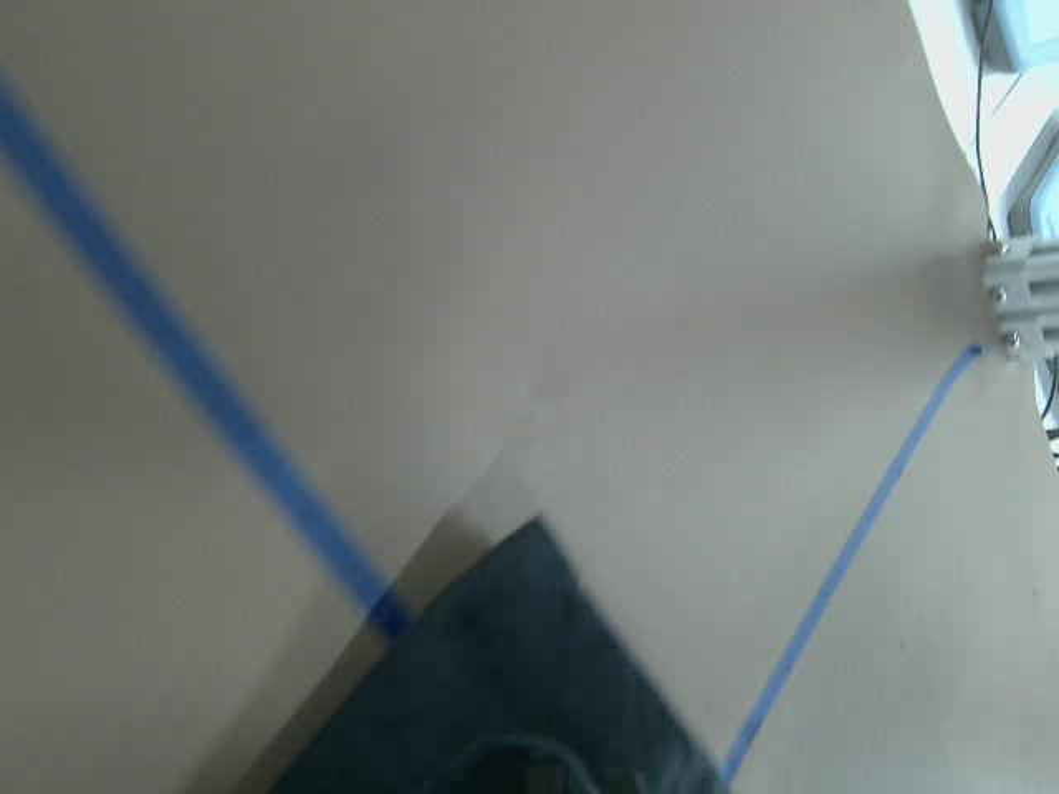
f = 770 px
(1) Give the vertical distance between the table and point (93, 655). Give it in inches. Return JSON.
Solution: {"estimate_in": 0.0}
